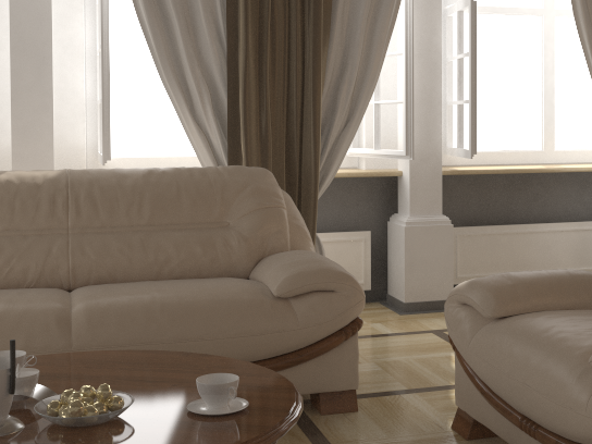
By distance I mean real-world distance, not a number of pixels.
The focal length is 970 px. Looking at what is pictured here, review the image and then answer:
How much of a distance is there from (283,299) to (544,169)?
2.74 m

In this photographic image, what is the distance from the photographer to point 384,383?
13.4ft

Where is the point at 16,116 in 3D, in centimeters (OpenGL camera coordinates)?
(-139, 53, -497)

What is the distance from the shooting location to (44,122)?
500 cm

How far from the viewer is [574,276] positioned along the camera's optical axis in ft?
10.8

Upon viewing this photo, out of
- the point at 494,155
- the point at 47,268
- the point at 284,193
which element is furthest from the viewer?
the point at 494,155

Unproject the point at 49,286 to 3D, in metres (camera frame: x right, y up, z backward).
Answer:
(-0.96, -0.25, -3.92)

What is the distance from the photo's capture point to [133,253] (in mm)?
3950

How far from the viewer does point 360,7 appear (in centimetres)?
493

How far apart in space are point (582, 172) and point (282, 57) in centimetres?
238

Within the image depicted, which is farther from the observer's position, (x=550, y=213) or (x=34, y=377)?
(x=550, y=213)

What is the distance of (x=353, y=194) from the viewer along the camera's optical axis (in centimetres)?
579

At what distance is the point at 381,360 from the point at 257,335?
3.52ft

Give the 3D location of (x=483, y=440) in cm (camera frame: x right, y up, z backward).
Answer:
(65, -75, -333)

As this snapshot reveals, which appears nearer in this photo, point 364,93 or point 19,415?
point 19,415

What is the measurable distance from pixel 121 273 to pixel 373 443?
4.13ft

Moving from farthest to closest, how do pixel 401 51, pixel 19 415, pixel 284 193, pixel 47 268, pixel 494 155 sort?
pixel 494 155, pixel 401 51, pixel 284 193, pixel 47 268, pixel 19 415

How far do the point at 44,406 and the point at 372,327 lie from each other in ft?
9.63

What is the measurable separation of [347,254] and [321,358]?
208cm

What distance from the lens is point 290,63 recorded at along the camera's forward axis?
4.86 meters

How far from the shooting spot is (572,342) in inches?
107

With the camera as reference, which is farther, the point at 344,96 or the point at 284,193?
the point at 344,96

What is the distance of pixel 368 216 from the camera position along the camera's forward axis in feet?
19.1
